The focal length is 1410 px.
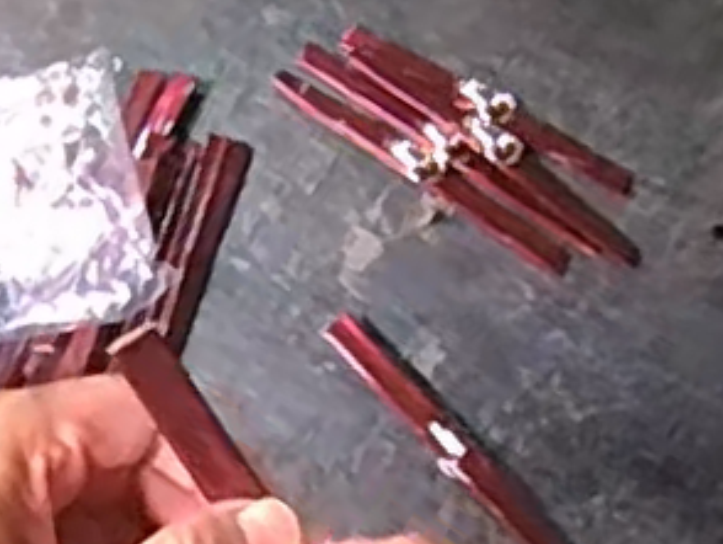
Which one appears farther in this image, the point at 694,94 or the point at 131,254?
the point at 694,94

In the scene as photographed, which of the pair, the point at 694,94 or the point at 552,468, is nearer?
the point at 552,468

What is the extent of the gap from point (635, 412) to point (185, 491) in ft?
0.919

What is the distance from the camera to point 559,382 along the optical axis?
58.1cm

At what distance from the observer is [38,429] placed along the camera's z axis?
31.3 centimetres

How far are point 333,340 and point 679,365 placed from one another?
0.140 metres

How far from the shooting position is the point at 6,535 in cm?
30.2

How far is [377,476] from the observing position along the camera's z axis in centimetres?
56.6

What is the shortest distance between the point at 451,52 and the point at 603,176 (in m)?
0.086

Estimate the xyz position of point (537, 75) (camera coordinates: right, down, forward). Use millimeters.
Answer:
(78, -88, 627)

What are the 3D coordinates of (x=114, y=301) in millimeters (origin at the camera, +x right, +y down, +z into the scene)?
(-97, 12, 549)

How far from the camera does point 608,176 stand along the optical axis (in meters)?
0.609

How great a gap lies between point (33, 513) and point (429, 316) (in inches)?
11.82

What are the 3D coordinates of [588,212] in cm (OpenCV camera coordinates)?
(9.6, -2.5, 60.2)

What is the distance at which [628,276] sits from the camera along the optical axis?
1.951 ft

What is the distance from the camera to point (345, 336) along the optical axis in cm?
58.4

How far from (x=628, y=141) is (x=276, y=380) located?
185 mm

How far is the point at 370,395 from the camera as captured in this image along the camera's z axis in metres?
0.578

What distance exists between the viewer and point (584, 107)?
623 millimetres
